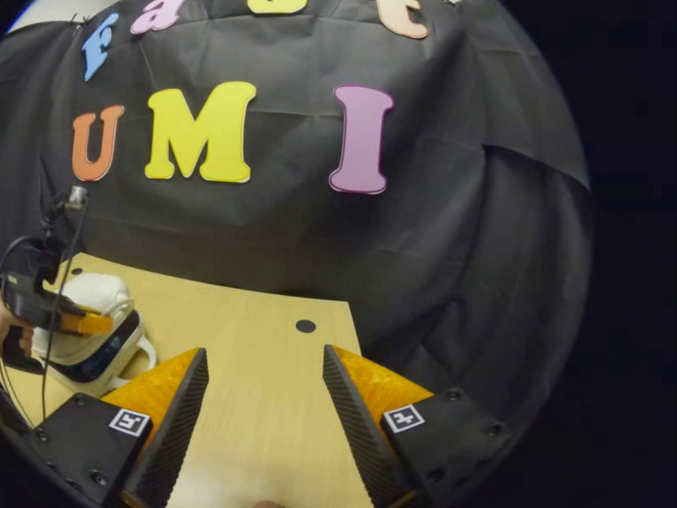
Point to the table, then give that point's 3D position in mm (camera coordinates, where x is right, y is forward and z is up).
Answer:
(265, 438), at (-92, 354, -339)

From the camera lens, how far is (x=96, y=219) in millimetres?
670

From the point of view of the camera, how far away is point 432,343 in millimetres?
948

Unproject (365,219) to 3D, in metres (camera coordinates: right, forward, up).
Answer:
(0.075, 0.735, 0.102)

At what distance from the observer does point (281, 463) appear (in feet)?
1.017

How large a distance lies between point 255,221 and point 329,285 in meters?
0.290

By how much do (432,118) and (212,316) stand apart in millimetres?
820

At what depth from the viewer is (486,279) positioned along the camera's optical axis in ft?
2.614

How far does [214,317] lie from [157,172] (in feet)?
1.597

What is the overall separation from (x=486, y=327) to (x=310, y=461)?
690 millimetres

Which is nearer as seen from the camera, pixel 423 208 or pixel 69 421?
pixel 69 421

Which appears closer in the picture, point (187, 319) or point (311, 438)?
point (311, 438)

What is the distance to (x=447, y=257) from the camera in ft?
2.638

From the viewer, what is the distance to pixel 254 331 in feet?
2.035

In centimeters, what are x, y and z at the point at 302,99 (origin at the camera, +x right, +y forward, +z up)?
(-6.1, 59.9, 43.2)

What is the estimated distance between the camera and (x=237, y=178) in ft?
2.166

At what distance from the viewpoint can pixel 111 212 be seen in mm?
666

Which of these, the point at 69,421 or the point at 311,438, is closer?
the point at 69,421
